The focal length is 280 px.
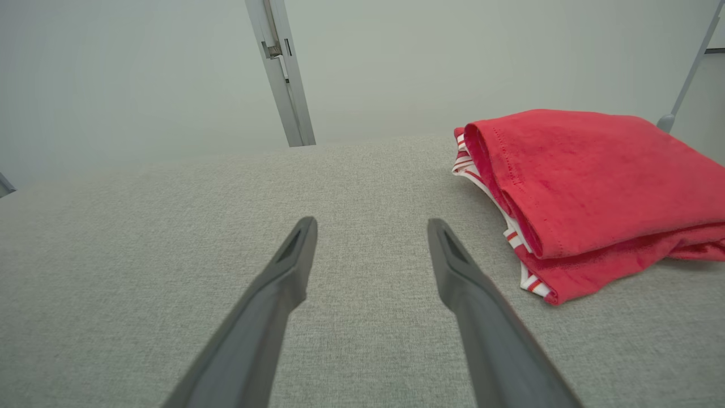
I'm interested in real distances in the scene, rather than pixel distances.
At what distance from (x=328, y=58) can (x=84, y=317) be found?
63.0 cm

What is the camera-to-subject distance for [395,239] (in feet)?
0.794

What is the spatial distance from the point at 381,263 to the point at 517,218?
105 millimetres

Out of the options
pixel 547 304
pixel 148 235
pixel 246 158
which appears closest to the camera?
pixel 547 304

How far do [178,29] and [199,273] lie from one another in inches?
25.56

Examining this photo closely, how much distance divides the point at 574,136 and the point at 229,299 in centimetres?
30.0

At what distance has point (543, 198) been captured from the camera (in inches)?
7.76

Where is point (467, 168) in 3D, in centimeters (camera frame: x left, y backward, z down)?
(-10.0, -26.6, -3.3)

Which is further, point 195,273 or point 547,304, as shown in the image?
point 195,273

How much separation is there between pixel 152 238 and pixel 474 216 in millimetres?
321

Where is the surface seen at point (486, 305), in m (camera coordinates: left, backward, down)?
(-0.032, -0.071, 0.026)

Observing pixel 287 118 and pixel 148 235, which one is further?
pixel 287 118

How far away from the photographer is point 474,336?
6.8 centimetres

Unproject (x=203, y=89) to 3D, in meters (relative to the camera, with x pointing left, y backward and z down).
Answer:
(0.396, -0.689, -0.284)

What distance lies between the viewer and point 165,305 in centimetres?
21.6

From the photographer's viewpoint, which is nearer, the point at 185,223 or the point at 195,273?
the point at 195,273

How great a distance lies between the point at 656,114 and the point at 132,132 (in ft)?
4.619

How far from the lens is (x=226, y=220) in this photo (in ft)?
0.952

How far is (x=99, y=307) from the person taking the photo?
22.3 centimetres

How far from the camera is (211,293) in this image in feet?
0.721

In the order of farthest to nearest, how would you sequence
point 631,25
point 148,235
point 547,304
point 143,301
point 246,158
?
1. point 631,25
2. point 246,158
3. point 148,235
4. point 143,301
5. point 547,304

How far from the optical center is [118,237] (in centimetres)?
29.6

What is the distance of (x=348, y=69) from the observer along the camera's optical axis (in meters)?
0.664
